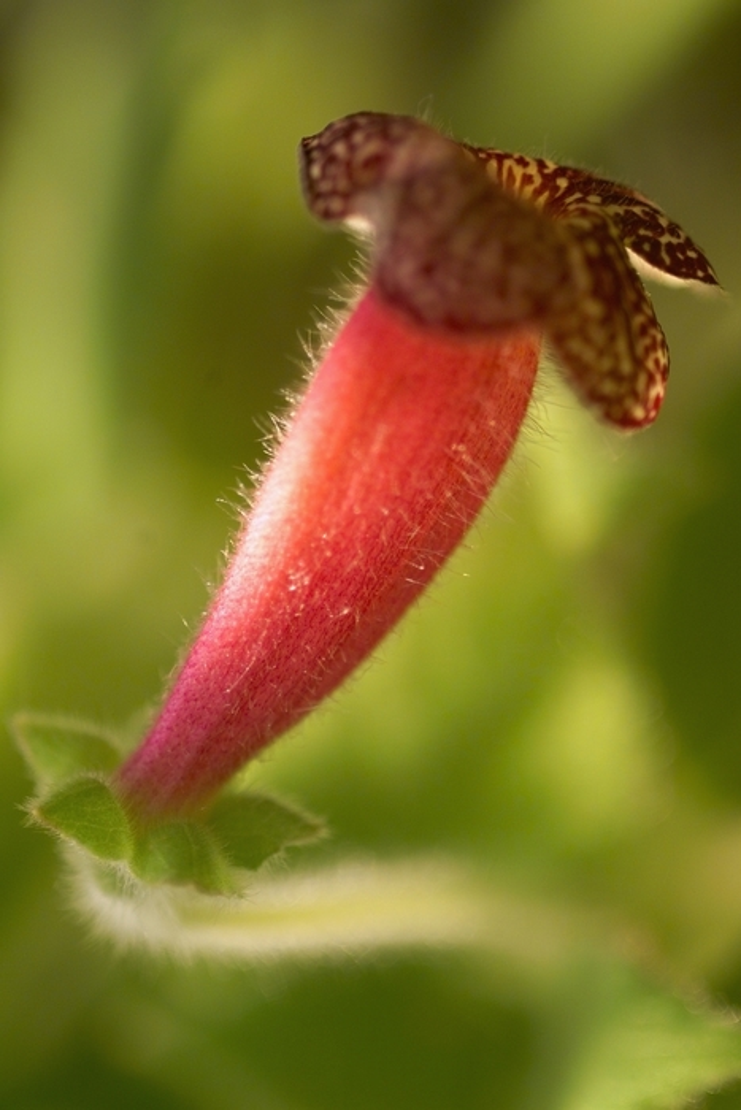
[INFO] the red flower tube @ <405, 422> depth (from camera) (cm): 8.2
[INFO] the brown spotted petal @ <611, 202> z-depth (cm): 8.8
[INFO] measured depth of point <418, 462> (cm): 8.4
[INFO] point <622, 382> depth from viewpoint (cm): 8.1
